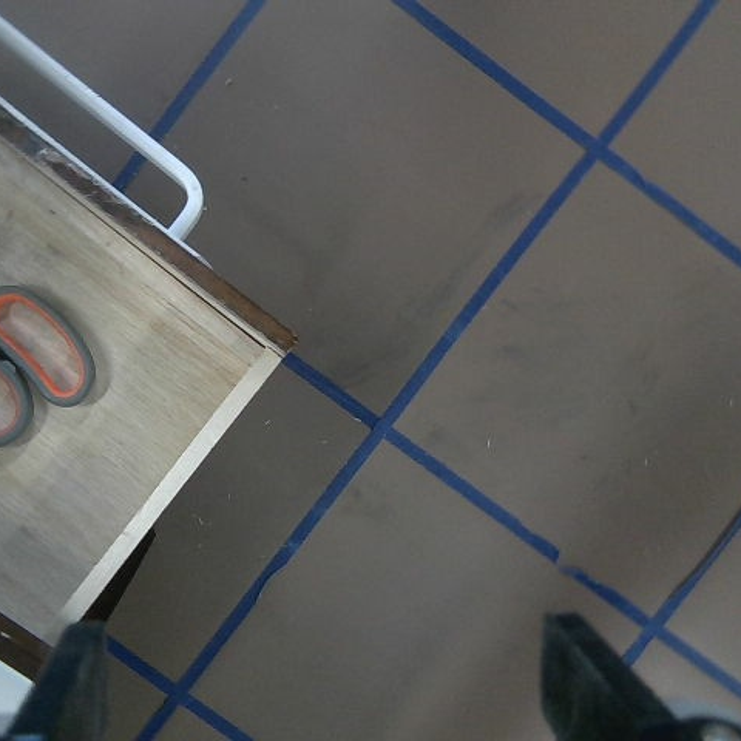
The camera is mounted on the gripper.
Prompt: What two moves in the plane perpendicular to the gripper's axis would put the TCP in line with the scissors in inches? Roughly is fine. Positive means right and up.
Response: -6, 2

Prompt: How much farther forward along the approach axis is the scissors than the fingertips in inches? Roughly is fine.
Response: 8

